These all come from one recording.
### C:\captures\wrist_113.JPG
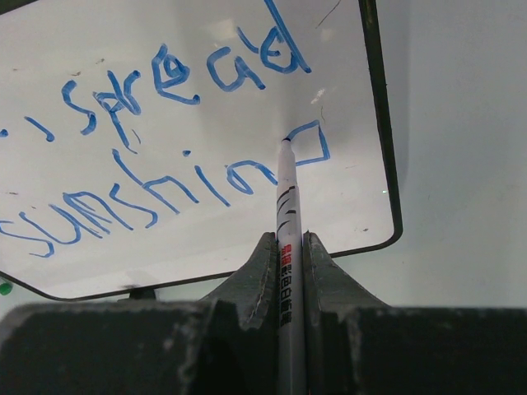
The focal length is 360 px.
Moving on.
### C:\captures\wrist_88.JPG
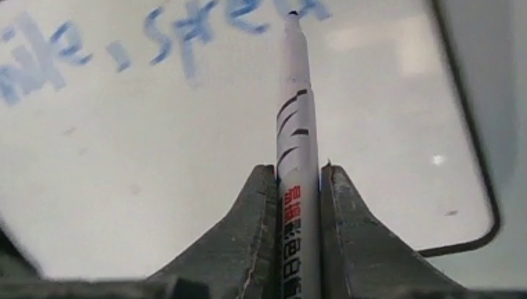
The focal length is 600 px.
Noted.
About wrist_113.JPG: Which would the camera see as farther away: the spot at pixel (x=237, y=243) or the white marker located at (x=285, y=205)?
The spot at pixel (x=237, y=243).

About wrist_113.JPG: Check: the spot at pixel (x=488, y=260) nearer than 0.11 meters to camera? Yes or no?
No.

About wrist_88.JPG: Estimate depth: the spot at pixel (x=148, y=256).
0.352 meters.

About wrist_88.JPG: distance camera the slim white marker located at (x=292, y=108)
0.134 meters.

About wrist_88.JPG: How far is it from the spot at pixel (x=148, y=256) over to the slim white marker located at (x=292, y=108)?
0.240 meters.

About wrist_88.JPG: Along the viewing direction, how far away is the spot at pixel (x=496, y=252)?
0.334 meters.

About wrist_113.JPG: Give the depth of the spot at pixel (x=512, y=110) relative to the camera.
0.236 meters.

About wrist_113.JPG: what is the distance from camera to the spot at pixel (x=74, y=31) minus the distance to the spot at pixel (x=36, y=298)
-0.225 meters.

